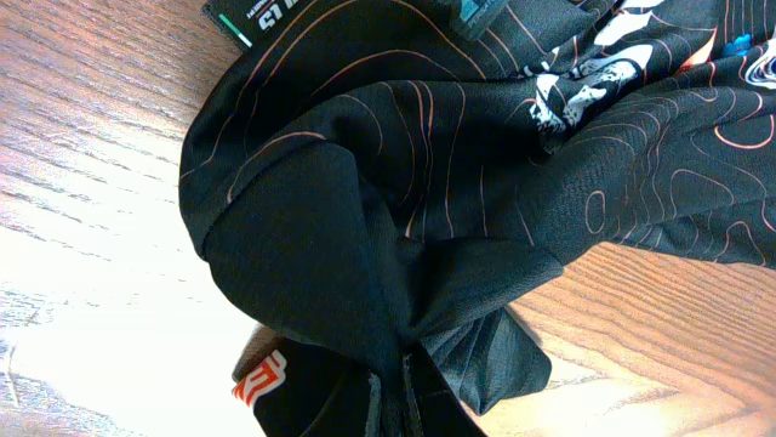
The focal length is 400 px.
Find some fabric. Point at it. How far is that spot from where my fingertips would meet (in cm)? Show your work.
Where the fingertips would meet: pixel (386, 358), depth ~ 9.5 cm
Fabric: pixel (416, 162), depth ~ 15.2 cm
Forward = object depth - fingertip depth = 15.2 - 9.5 = 5.7 cm
Right of the fingertips ~ 1.1 cm
Down from the fingertips ~ -5.6 cm
Distance = sqrt(forward**2 + right**2 + down**2) = sqrt(5.7**2 + 1.1**2 + (-5.6)**2) = 8.1 cm
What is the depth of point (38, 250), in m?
0.122
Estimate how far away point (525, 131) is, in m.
0.166
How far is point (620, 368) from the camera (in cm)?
24.5
